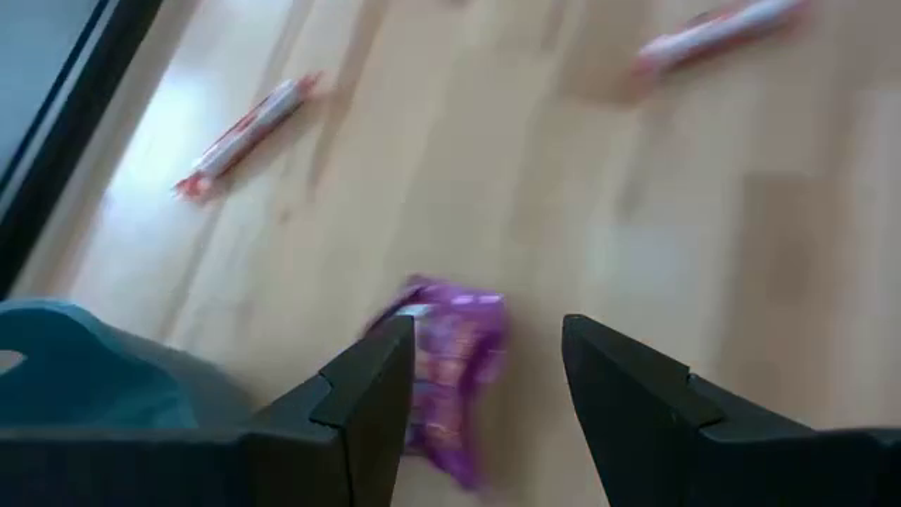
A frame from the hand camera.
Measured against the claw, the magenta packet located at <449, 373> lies left.
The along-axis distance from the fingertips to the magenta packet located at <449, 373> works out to 0.044 meters.
